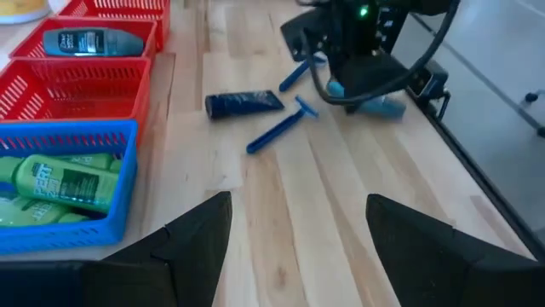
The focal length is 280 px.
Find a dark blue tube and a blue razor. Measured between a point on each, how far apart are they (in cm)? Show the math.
Dark blue tube: at (245, 103), depth ~ 36.2 cm
Blue razor: at (280, 130), depth ~ 34.8 cm
Offset across the image ~ 5.8 cm
Depth offset = 36.2 - 34.8 = 1.4 cm
Distance = sqrt(offset across the image**2 + depth offset**2) = sqrt(5.8**2 + 1.4**2) = 6.0 cm
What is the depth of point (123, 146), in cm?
28.9
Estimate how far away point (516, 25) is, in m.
2.717
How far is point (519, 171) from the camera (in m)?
1.503
